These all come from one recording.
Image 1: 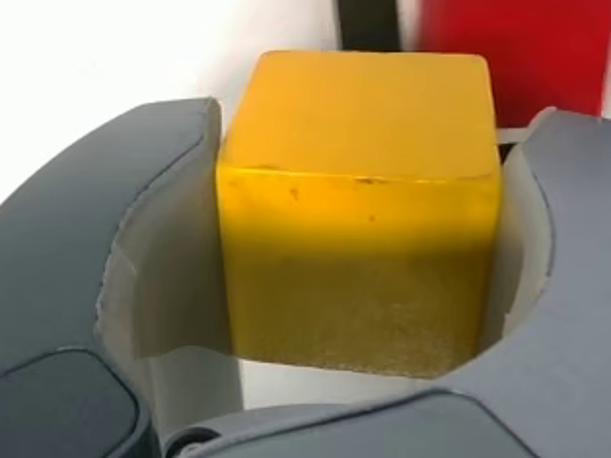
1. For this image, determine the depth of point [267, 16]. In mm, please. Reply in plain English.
Depth: 217mm.
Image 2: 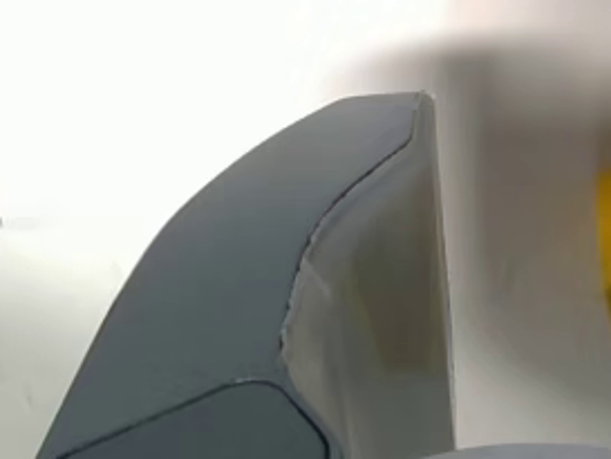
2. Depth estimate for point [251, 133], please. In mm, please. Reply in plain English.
Around 196mm.
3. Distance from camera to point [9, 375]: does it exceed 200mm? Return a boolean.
true
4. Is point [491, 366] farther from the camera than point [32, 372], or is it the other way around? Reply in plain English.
Looks like point [32, 372].
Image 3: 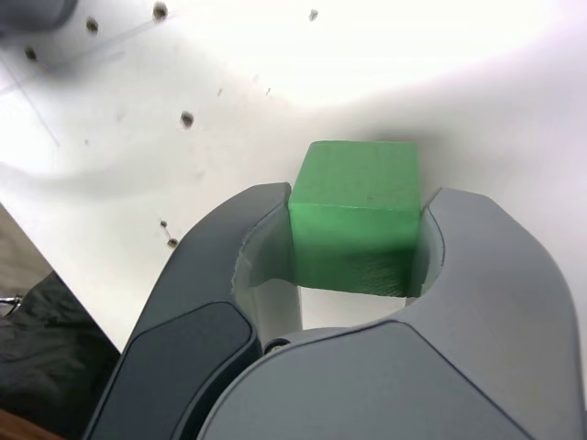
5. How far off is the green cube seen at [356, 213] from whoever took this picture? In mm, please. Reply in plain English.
Somewhere near 101mm.
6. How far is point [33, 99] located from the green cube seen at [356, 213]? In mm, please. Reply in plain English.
Best guess: 287mm.
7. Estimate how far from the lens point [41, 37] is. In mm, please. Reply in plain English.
About 243mm.
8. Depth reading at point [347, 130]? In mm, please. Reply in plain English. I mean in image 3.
Close to 235mm.
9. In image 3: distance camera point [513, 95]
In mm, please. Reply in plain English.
It's roughly 205mm from the lens.
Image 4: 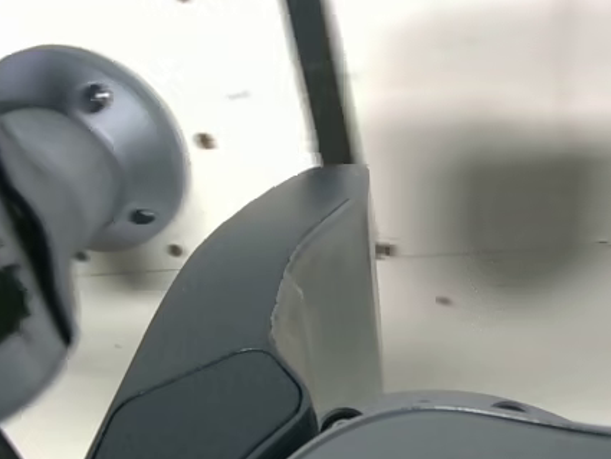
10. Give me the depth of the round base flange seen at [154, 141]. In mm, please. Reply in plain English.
The camera is 267mm from the round base flange seen at [154, 141].
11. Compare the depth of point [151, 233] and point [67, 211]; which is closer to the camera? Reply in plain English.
Closer: point [67, 211]
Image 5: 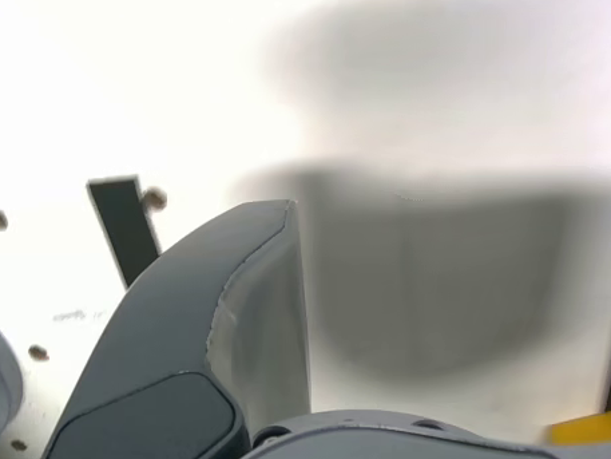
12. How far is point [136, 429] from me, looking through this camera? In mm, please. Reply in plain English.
The camera is 66mm from point [136, 429].
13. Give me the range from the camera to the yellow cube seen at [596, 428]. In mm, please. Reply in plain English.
226mm or so.
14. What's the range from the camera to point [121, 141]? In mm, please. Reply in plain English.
Roughly 177mm from the viewpoint.
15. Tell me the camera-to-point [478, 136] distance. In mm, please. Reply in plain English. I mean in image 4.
Looks like 242mm.
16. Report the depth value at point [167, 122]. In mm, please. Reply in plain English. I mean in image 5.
Around 173mm.
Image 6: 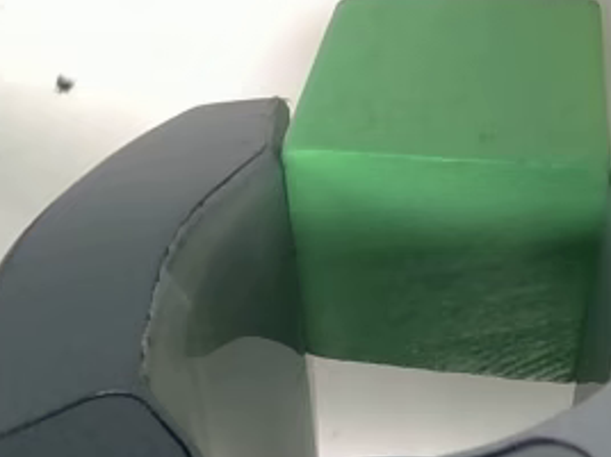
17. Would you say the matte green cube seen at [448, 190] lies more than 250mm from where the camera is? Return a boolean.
false
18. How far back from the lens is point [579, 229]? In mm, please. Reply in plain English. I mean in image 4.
Depth: 254mm.
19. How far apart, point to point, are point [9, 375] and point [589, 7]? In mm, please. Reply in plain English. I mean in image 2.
Around 189mm, point to point.
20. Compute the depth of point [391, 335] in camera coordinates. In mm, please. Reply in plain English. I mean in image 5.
211mm or so.
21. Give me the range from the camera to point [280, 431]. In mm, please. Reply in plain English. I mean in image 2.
The camera is 73mm from point [280, 431].
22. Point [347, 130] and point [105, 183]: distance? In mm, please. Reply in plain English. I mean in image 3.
Around 205mm.
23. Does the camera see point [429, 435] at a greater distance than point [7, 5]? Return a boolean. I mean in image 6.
true
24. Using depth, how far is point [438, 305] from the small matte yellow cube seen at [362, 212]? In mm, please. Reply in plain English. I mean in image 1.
Estimated: 18mm.
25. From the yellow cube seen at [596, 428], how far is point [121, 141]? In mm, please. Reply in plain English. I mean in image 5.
Roughly 228mm.
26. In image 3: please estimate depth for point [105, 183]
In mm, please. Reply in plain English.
Estimated at 299mm.
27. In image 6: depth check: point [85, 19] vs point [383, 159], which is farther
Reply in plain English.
Point [85, 19] is farther.
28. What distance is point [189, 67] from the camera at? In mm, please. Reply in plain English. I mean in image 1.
Somewhere near 226mm.
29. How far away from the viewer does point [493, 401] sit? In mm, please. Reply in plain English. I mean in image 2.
Depth: 227mm.
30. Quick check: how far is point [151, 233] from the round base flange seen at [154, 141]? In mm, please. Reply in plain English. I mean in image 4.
Around 52mm, point to point.
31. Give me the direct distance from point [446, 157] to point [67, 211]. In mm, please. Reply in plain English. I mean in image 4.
About 161mm.
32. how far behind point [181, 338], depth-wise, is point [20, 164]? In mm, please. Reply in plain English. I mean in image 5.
Just about 103mm.
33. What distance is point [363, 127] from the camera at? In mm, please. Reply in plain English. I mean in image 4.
About 252mm.
